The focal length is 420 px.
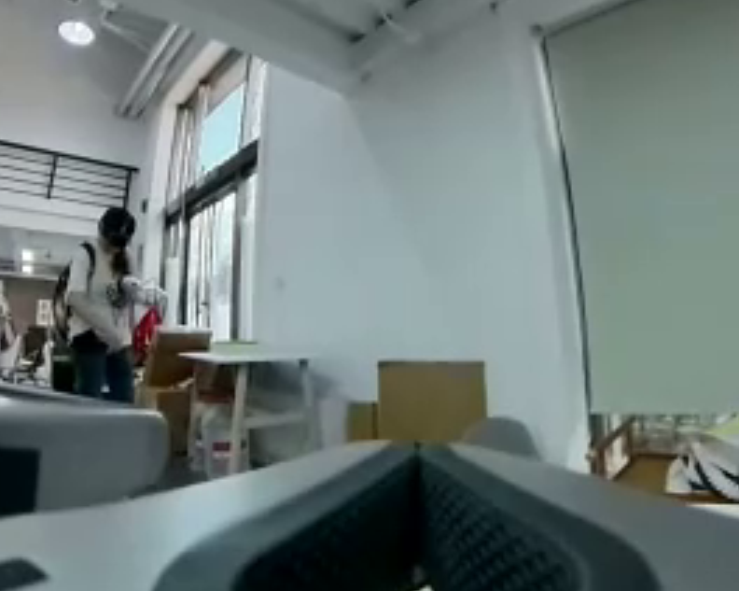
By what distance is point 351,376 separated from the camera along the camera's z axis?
94.97 inches

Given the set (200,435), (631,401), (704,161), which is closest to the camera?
(704,161)

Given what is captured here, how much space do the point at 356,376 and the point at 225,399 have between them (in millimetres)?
946

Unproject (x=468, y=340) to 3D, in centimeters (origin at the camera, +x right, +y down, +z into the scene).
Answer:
(43.5, 20.3, 184.3)

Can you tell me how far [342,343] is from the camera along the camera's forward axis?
247.5cm

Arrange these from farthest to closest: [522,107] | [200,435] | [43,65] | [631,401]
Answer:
[43,65]
[200,435]
[522,107]
[631,401]

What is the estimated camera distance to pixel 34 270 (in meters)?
5.911

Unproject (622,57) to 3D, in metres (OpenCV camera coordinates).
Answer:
(1.095, -1.021, 1.467)

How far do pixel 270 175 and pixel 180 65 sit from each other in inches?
152.60

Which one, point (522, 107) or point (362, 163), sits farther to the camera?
point (362, 163)

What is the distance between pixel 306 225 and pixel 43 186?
18.936ft

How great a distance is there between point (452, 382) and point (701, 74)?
5.516 feet

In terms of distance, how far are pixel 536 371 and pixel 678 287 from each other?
642 millimetres

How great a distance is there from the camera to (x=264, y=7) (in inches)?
77.18

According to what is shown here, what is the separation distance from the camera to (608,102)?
1.533 m

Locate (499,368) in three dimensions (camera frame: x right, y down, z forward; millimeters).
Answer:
(537, 313, 1724)

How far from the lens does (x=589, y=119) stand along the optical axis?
160.4cm

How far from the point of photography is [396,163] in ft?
7.271

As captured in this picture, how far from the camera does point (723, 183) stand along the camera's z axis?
1.210m

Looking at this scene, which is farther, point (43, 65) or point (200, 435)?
point (43, 65)

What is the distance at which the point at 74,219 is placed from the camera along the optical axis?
243.14 inches

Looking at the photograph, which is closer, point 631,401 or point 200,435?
point 631,401

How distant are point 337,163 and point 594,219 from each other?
161.3 centimetres
